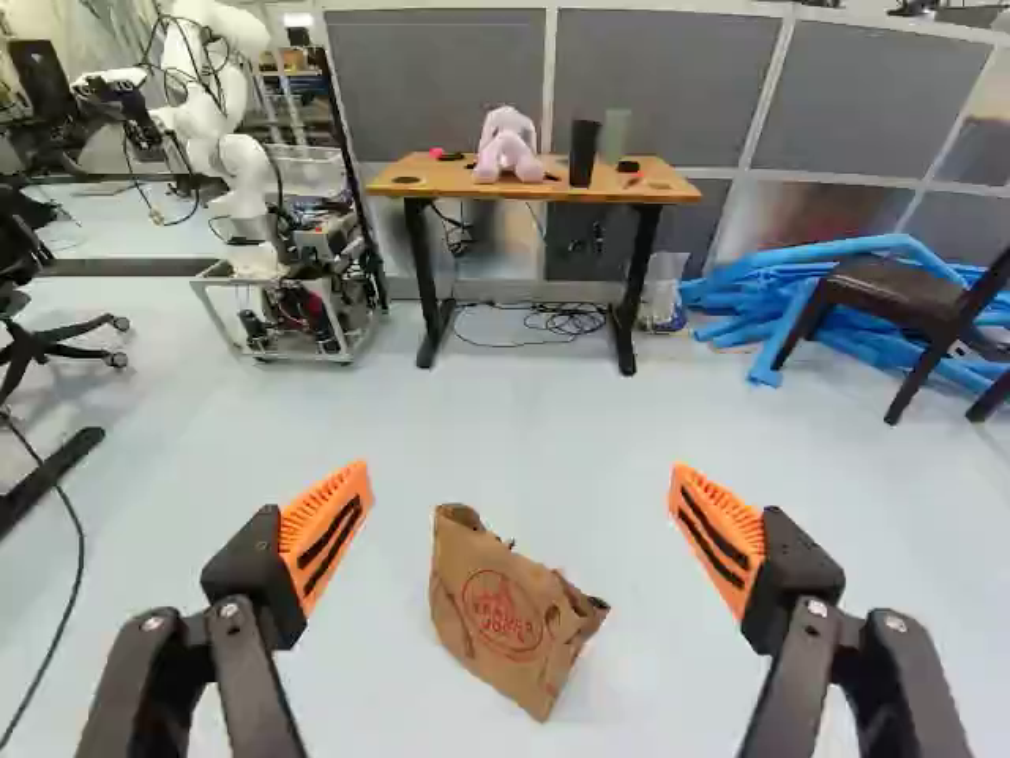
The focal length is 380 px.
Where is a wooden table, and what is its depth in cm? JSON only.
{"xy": [458, 183], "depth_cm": 123.7}
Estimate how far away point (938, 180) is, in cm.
161.8
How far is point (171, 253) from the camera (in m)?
2.588
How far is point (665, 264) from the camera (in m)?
1.625
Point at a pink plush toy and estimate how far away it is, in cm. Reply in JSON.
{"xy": [508, 146], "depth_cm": 118.3}
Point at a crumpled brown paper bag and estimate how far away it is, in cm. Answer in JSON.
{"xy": [512, 616], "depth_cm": 74.9}
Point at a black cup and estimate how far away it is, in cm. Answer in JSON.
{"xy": [584, 153], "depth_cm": 118.3}
